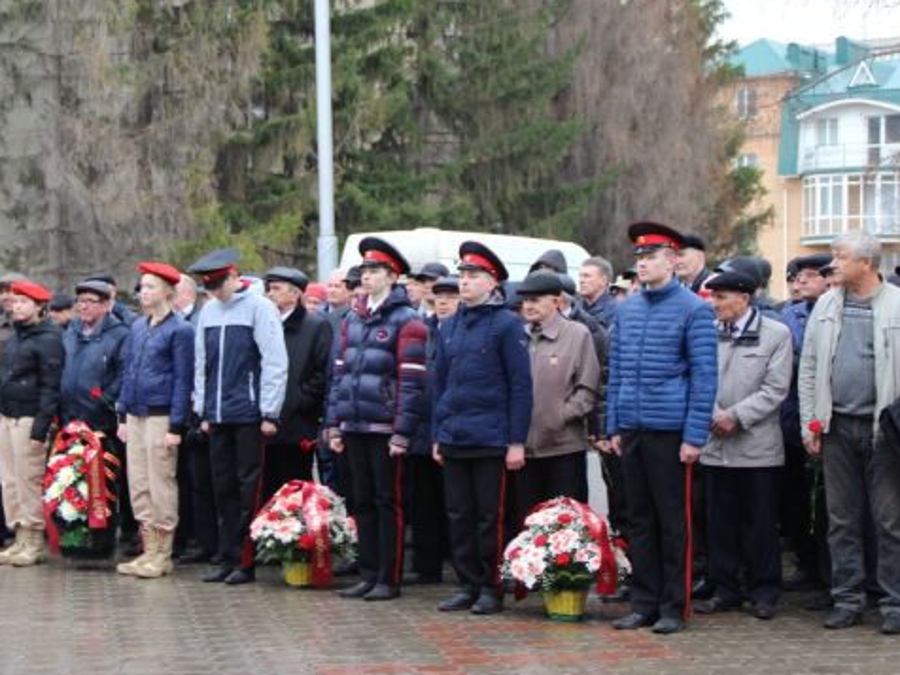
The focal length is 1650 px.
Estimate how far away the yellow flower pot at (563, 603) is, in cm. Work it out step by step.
Opposite edges: (543, 605), (587, 605)
True span ≈ 26.0 cm
Span in pixels = 587 − 543 = 44 px
Depth = focal length × true span ÷ span in pixels = 1650 × 26.0 ÷ 44 = 975.0 cm
